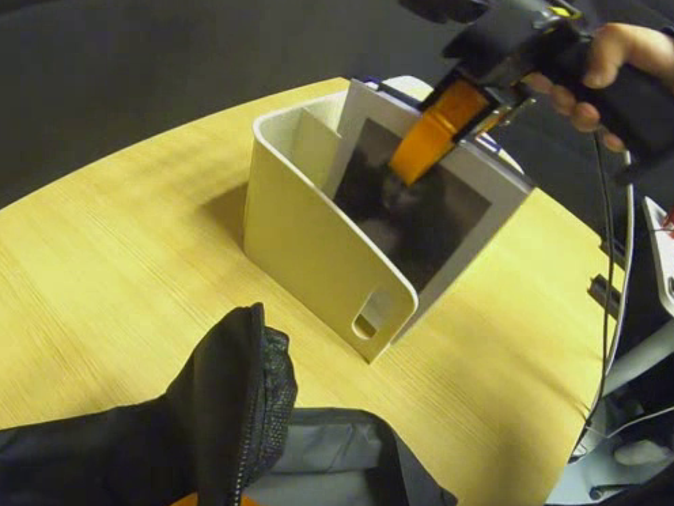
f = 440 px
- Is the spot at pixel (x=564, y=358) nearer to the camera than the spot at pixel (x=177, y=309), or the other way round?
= spot at pixel (x=177, y=309)
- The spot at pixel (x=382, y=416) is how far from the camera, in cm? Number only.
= 43.4
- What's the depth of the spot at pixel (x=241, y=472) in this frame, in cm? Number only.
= 11.3
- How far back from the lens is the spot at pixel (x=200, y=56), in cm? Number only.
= 57.1
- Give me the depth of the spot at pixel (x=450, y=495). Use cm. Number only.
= 38.8
